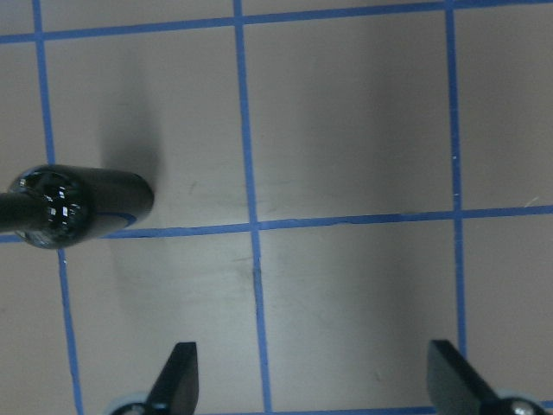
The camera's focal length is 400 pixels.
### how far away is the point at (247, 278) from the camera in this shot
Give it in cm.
48.5cm

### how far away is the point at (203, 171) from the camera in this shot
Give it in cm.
47.7cm

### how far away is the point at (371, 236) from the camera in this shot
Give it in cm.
47.4cm

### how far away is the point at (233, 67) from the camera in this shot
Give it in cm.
46.6cm

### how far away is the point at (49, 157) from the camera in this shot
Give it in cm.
48.4cm

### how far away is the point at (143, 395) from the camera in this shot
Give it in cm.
50.1cm

